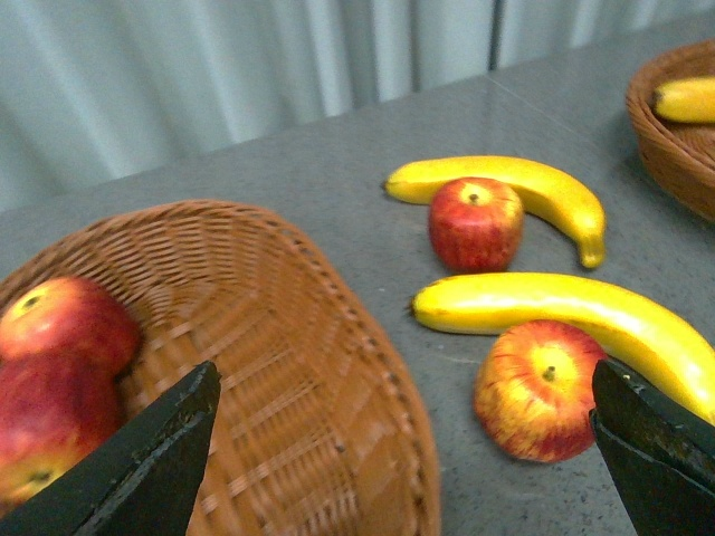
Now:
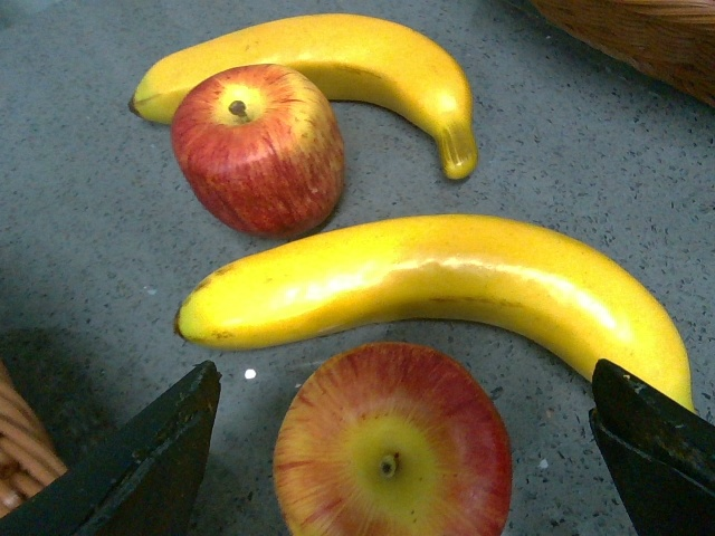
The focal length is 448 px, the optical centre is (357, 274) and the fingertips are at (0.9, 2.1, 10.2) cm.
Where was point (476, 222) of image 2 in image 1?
[605, 285]
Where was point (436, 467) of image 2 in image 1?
[576, 374]
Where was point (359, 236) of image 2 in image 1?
[532, 277]
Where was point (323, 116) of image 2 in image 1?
[521, 211]
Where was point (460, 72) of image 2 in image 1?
[600, 206]
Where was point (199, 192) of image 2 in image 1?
[438, 236]
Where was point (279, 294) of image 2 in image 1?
[481, 297]
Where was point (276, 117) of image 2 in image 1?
[497, 206]
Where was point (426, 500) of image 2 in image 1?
[570, 386]
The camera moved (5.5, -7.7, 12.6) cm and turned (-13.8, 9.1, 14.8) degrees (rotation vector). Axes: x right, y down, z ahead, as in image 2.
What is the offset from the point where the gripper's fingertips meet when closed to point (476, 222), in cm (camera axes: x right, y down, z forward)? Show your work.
In image 1: (605, 285)
Lens distortion: small
With the camera's turn undone = (605, 285) rotated by (13.8, -9.1, -14.8) degrees = (508, 126)
Shift in y = 126 - 222 = -96 px
Pixels from centre = 126 - 274 = -148 px
Depth = (focal length × move down - pixels from centre × move ahead) / shift = (448 × (-7.7) - (-148) × 12.6) / (-96) = (-3449.6 - (-1864.8)) / (-96) = -1584.8 / (-96) = 16.5 cm
Right of the camera = (x - centre x) × depth / focal length = (476 - 357) × 16.5 / 448 = 4.4 cm
Down from the camera = (y - centre y) × depth / focal length = (222 - 274) × 16.5 / 448 = -1.9 cm
Offset = (right, down, depth) - fingertips = (4.4, -1.9, 16.5) - (0.9, 2.1, 10.2) = (3.5, -4.0, 6.3) cm
If I closed now, would that point be between the fingertips? no
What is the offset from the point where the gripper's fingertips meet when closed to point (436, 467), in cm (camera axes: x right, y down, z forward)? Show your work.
In image 1: (576, 374)
Lens distortion: small
With the camera's turn undone = (576, 374) rotated by (13.8, -9.1, -14.8) degrees = (496, 217)
Shift in y = 217 - 467 = -250 px
Pixels from centre = 217 - 274 = -57 px
Depth = (focal length × move down - pixels from centre × move ahead) / shift = (448 × (-7.7) - (-57) × 12.6) / (-250) = (-3449.6 - (-718.2)) / (-250) = -2731.4 / (-250) = 10.9 cm
Right of the camera = (x - centre x) × depth / focal length = (436 - 357) × 10.9 / 448 = 1.9 cm
Down from the camera = (y - centre y) × depth / focal length = (467 - 274) × 10.9 / 448 = 4.7 cm
Offset = (right, down, depth) - fingertips = (1.9, 4.7, 10.9) - (0.9, 2.1, 10.2) = (1.0, 2.6, 0.7) cm
If I closed now, would that point be between the fingertips? no
